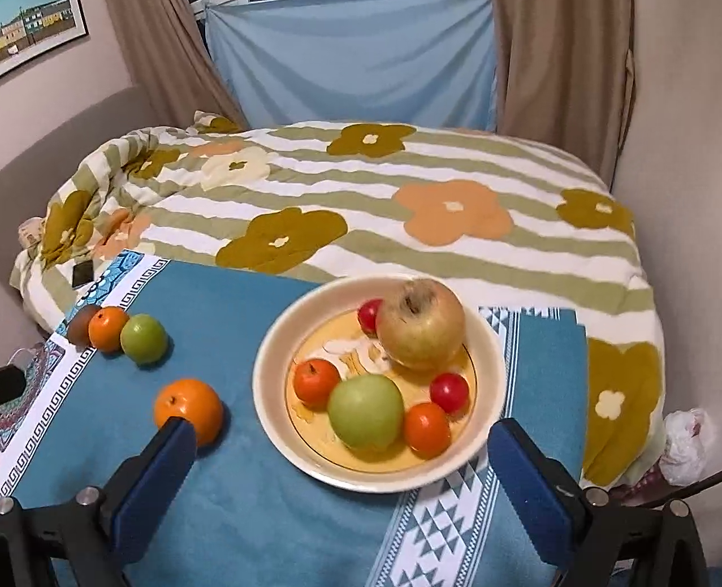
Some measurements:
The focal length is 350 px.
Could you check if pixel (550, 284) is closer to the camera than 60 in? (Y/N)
Y.
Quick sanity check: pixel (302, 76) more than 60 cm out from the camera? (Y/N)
Y.
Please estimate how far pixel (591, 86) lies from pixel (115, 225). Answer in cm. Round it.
Around 175 cm.
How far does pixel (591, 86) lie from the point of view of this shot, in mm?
I'd estimate 911 mm.
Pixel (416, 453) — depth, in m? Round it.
I'd say 0.23 m.
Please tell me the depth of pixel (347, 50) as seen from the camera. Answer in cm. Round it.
122 cm, roughly.
